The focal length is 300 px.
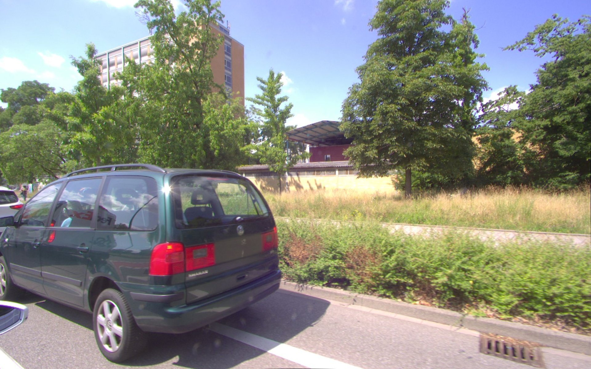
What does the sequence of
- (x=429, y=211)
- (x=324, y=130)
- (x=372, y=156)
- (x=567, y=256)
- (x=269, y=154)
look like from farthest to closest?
1. (x=324, y=130)
2. (x=269, y=154)
3. (x=372, y=156)
4. (x=429, y=211)
5. (x=567, y=256)

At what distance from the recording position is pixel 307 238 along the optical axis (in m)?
5.35

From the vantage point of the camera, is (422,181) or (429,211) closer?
(429,211)

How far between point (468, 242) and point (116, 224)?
435cm

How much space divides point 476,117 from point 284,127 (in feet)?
39.1

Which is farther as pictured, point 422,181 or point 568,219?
point 422,181

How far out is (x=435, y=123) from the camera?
14573 millimetres

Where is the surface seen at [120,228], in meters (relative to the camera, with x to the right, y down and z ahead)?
(-1.55, 0.33, 2.68)

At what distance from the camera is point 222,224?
3930 millimetres

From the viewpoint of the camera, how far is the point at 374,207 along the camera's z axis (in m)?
11.9

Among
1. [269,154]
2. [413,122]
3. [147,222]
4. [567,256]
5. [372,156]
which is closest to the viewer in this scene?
[147,222]

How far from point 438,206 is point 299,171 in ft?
63.3

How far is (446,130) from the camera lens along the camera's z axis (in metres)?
13.3

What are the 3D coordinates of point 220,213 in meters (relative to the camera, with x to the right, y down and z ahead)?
(-1.07, 0.32, 4.26)

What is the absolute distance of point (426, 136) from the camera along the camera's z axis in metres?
13.7

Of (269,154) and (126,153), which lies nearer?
(269,154)

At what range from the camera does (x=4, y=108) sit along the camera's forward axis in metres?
57.7

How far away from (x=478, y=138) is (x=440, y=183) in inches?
154

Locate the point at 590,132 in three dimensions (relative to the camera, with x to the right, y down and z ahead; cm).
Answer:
(1551, -290, 1589)

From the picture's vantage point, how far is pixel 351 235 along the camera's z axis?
4849 millimetres

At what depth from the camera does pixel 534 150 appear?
1910 centimetres

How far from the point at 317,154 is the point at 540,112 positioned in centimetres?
3940

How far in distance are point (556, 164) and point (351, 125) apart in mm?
12164
